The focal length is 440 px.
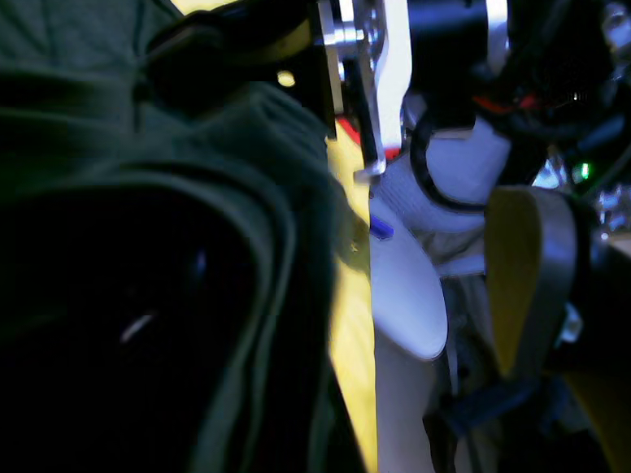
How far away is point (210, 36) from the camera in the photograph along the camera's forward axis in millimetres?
201

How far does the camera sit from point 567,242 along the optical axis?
0.229 feet

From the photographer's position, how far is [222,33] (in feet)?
0.657

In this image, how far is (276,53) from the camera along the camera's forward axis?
0.644 ft
